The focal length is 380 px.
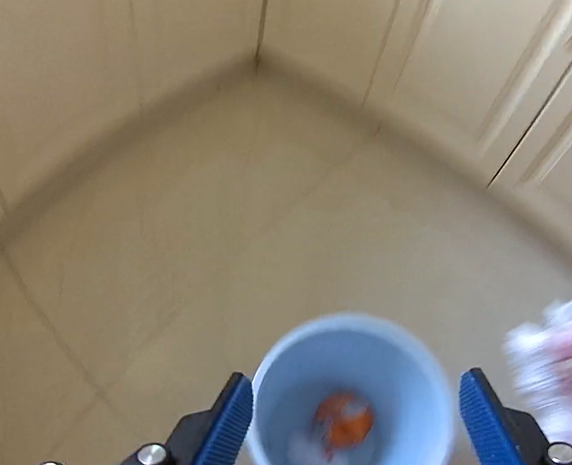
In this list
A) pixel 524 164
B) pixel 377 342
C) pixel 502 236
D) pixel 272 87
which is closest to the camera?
pixel 377 342

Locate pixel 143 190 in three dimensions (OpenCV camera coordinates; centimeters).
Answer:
(-35.2, -10.9, 89.8)

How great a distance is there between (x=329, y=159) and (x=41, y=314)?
799 mm

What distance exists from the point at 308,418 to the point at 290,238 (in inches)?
16.28

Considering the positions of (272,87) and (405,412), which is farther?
(272,87)

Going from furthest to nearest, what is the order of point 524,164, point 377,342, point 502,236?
point 502,236 → point 524,164 → point 377,342

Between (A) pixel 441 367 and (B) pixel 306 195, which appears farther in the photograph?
(B) pixel 306 195

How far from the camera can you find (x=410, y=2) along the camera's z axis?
2.386 ft

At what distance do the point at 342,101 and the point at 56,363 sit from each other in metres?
0.975

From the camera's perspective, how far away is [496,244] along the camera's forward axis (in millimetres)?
887

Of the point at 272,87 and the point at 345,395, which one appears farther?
the point at 272,87

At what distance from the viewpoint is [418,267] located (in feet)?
2.717

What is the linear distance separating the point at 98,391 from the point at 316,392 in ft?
1.384

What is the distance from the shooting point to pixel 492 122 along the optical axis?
0.774 m

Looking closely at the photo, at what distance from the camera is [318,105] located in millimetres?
1132

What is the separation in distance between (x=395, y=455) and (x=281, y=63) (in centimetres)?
108.4

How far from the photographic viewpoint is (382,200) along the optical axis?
93.2cm

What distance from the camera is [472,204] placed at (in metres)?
0.954

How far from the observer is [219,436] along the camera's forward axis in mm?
85

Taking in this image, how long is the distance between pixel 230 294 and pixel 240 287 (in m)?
0.027

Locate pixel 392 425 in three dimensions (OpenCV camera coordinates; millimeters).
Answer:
(150, 281, 494)

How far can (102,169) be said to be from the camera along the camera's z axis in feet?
3.052

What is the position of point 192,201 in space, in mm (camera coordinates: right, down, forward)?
(-222, -76, 887)
